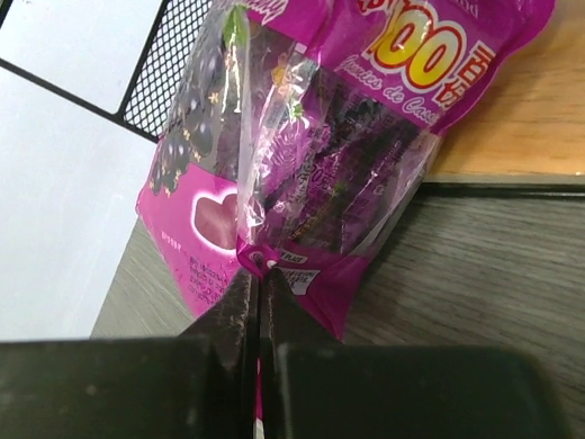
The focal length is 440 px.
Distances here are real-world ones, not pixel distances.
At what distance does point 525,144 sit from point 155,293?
285 mm

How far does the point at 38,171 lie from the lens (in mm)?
439

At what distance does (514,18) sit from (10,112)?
0.445 meters

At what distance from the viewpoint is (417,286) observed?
0.553 ft

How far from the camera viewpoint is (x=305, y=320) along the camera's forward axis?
96 mm

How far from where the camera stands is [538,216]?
144 millimetres

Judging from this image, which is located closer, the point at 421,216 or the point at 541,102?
the point at 541,102

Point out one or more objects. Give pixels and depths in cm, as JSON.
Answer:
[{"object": "bag", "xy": [359, 105], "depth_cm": 12.5}]

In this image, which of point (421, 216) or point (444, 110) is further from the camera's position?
point (421, 216)

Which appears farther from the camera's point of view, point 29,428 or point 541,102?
point 541,102

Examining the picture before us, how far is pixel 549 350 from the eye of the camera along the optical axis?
12.9 centimetres

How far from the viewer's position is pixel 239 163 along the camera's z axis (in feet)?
0.448

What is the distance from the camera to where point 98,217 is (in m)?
0.480

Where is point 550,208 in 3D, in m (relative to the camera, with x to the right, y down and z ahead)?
(0.081, -0.003, 0.142)

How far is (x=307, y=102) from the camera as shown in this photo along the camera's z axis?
119mm

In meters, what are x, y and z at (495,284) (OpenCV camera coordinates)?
(0.067, 0.021, 0.147)

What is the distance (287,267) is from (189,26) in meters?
0.167

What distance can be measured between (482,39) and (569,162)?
0.043 meters
